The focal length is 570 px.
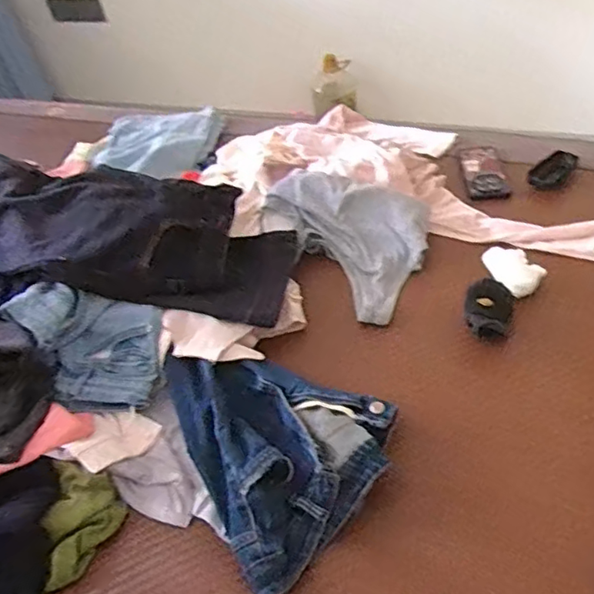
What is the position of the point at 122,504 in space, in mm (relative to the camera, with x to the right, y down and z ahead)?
(-197, 241, 664)

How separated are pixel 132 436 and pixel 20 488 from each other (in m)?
0.13

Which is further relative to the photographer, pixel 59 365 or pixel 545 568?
pixel 59 365

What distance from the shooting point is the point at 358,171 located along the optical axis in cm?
99.0

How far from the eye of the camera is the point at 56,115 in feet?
4.94

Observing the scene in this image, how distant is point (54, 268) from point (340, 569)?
533 mm

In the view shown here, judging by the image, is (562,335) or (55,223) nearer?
(562,335)

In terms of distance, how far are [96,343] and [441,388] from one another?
46.6 cm

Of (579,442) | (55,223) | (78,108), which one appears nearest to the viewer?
(579,442)

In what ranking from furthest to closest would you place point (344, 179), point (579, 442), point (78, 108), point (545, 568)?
point (78, 108), point (344, 179), point (579, 442), point (545, 568)

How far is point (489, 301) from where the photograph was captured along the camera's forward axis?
0.75 m

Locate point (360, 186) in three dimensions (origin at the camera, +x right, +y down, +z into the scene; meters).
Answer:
(0.108, -0.177, 0.935)

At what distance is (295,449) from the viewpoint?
636 mm

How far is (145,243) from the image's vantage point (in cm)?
84.6

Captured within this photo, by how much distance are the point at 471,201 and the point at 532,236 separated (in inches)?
5.71

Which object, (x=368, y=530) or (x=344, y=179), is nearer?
(x=368, y=530)

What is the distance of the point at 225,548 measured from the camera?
0.62 metres

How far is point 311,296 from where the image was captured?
2.796 ft

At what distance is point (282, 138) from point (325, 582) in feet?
2.78

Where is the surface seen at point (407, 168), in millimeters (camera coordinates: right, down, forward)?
(204, -228, 1027)

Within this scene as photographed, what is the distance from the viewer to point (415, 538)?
0.59 m

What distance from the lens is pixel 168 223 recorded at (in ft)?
2.85

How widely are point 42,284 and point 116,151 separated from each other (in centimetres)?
49.7
